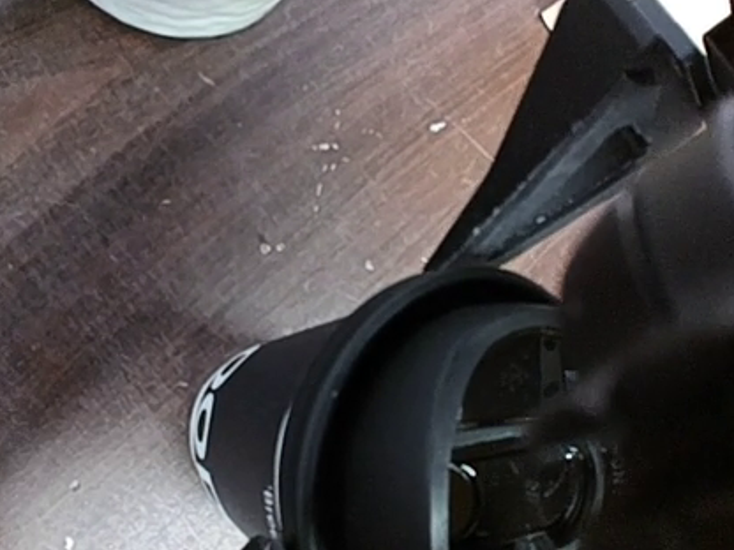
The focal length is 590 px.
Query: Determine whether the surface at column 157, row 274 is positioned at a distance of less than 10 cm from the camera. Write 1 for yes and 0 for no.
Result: 0
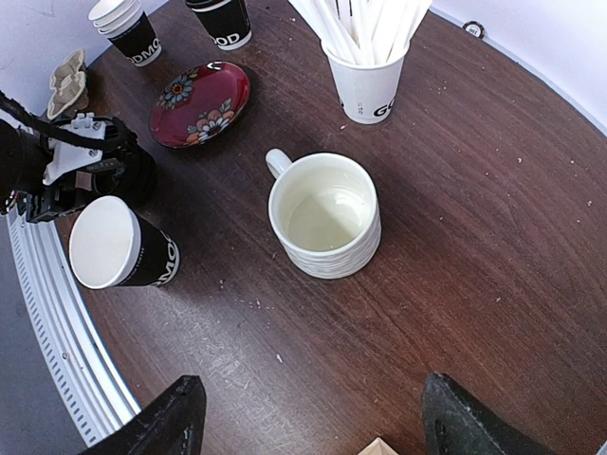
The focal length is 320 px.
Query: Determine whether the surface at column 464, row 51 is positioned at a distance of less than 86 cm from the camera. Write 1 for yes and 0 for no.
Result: 1
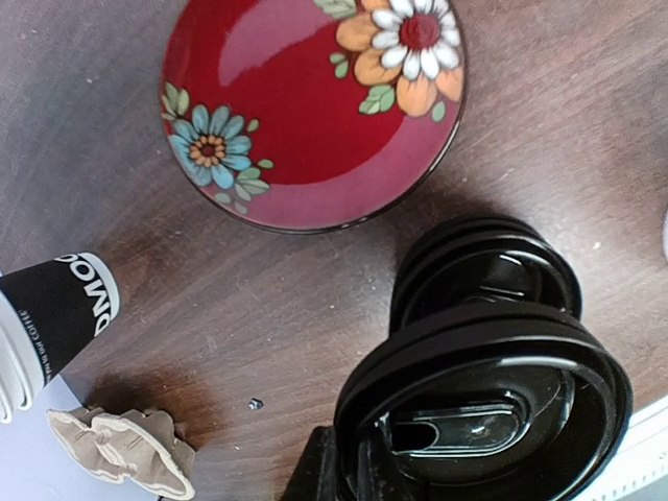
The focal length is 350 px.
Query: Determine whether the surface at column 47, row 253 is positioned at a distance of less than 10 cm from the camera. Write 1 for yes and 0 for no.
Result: 0
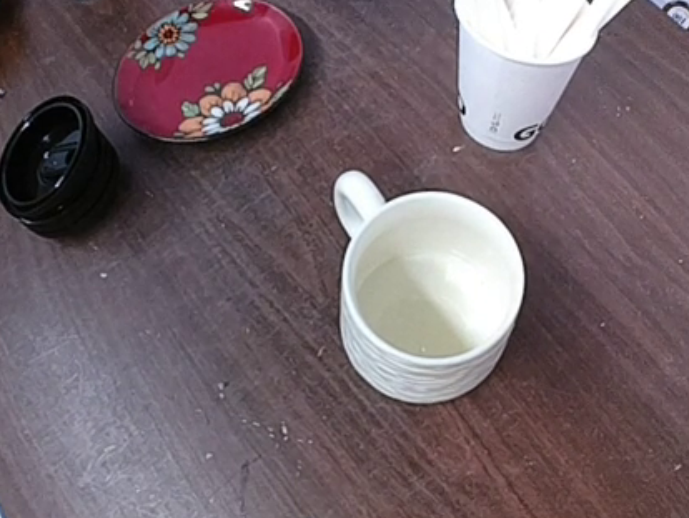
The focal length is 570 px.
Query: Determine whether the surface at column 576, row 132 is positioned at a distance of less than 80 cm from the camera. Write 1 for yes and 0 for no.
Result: 1
